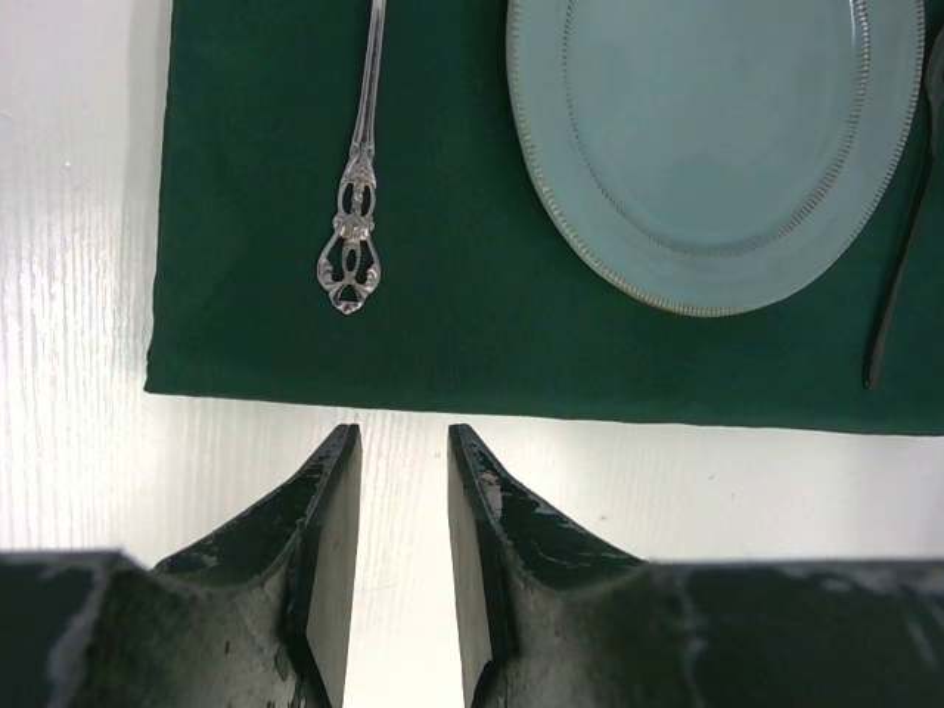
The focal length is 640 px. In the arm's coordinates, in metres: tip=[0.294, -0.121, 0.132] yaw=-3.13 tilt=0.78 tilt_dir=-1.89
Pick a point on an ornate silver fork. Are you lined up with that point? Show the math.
Ornate silver fork: at (347, 288)
Going straight down, the gripper lands at: (317, 361)
Error right in the image ≈ 0.012 m
Error up in the image ≈ 0.029 m
Image right, in the arm's axes = (cos(yaw), sin(yaw)) = (cos(-3.13), sin(-3.13)) = (-1.000, -0.012)
Image up, in the arm's axes = (-sin(yaw), cos(yaw)) = (0.012, -1.000)
Move = error right · image right + error up · image up = 0.012 · (-1.000, -0.012) + 0.029 · (0.012, -1.000) = (-0.012, -0.029) m
Target = tip + move = (0.294, -0.121) + (-0.012, -0.029) = (0.282, -0.150) m
Length of the move = √((-0.012)² + (-0.029)²) = 0.031 m
Lined up (within 0.02 m)? 0.031 ≥ 0.02, so no
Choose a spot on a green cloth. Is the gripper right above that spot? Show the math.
Green cloth: at (494, 331)
Going straight down, the gripper lands at: (317, 361)
Error right in the image ≈ 0.078 m
Error up in the image ≈ 0.009 m
Image right, in the arm's axes = (cos(yaw), sin(yaw)) = (cos(-3.13), sin(-3.13)) = (-1.000, -0.012)
Image up, in the arm's axes = (-sin(yaw), cos(yaw)) = (0.012, -1.000)
Move = error right · image right + error up · image up = 0.078 · (-1.000, -0.012) + 0.009 · (0.012, -1.000) = (-0.078, -0.010) m
Target = tip + move = (0.294, -0.121) + (-0.078, -0.010) = (0.216, -0.131) m
Length of the move = √((-0.078)² + (-0.010)²) = 0.079 m
Lined up (within 0.02 m)? 0.079 ≥ 0.02, so no
